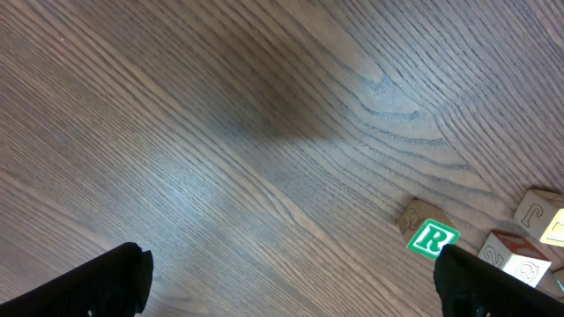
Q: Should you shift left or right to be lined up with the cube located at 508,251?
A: right
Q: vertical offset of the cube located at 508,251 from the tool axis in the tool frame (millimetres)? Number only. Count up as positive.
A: -91
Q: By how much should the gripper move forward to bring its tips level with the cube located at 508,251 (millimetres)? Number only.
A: 97
